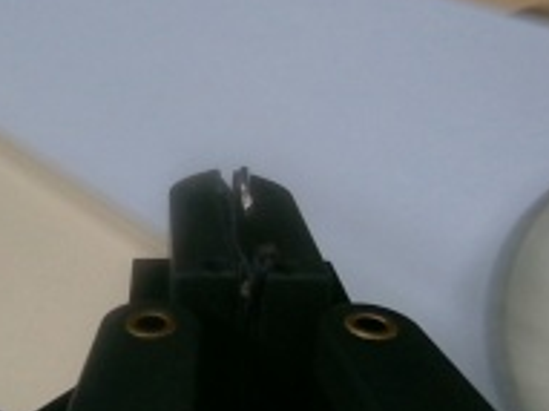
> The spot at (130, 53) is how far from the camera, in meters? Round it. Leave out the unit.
0.39
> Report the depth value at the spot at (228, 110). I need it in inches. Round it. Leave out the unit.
14
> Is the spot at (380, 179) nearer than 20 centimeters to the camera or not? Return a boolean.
False
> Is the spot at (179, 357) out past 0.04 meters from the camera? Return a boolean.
True
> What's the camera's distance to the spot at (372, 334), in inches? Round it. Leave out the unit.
3
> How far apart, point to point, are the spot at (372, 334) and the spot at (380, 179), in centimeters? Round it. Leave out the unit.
24
